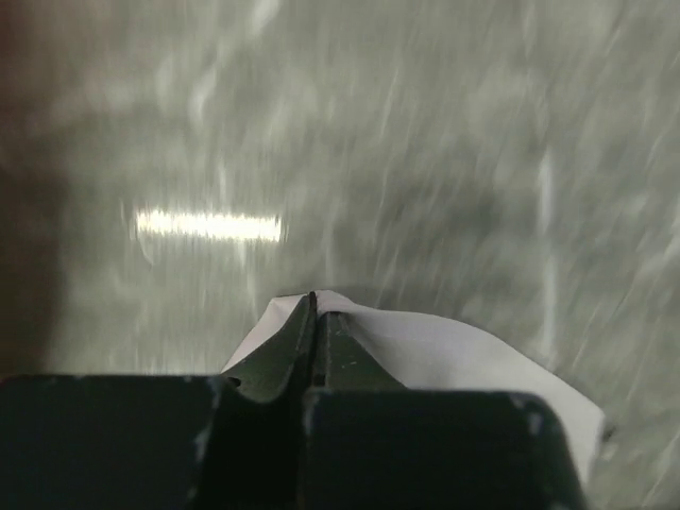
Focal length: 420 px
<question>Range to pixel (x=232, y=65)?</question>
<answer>Approximately 163 millimetres.</answer>
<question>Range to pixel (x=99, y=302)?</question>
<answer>Approximately 165 millimetres.</answer>
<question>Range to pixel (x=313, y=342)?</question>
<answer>Approximately 105 millimetres.</answer>
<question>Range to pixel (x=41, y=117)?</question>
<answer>Approximately 160 millimetres.</answer>
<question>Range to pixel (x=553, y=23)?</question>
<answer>Approximately 168 millimetres.</answer>
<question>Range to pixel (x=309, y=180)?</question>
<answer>Approximately 167 millimetres.</answer>
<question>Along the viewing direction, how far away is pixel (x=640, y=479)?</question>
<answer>Approximately 180 millimetres.</answer>
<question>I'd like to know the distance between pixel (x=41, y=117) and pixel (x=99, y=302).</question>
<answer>Approximately 75 millimetres.</answer>
